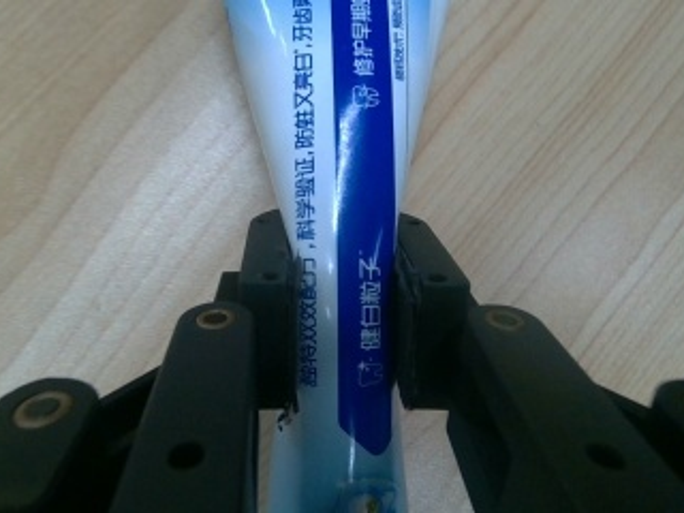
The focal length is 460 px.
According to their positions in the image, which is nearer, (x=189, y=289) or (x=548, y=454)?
(x=548, y=454)

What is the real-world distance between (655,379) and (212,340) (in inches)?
5.13

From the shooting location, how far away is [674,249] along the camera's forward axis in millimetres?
140

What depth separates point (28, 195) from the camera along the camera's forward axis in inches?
4.46

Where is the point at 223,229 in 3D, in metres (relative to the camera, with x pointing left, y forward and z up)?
(0.032, 0.121, 0.007)

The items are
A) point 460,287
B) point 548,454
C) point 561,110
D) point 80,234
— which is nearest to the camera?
point 548,454

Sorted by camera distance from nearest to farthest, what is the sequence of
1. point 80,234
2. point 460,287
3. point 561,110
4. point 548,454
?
point 548,454 → point 460,287 → point 80,234 → point 561,110

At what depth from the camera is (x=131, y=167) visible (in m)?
0.118

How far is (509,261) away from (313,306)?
0.225 ft

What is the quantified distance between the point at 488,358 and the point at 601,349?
3.34 inches

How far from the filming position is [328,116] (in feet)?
0.290

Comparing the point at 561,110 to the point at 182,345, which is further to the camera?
the point at 561,110

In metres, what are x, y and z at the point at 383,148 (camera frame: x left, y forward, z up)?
(-0.008, 0.091, 0.021)

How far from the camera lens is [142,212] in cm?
11.8

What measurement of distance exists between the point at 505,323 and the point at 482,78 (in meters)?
0.083

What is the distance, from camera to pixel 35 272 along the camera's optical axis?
0.113 metres

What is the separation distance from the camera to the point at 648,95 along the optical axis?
14.1 centimetres

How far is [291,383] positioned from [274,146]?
0.046m

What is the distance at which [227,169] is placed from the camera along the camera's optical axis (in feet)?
0.399

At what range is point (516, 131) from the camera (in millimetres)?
134

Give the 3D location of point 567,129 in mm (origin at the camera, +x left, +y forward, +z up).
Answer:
(-64, 137, 36)

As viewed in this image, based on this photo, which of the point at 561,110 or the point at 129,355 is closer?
the point at 129,355

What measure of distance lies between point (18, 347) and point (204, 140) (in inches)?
2.84
